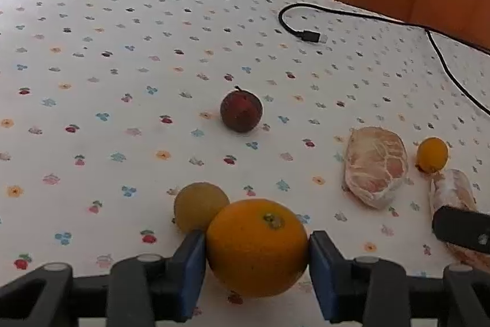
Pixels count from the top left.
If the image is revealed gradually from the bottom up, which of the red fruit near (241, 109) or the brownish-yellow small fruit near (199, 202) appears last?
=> the red fruit
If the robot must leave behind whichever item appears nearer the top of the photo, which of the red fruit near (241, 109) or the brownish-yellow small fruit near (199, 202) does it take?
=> the brownish-yellow small fruit
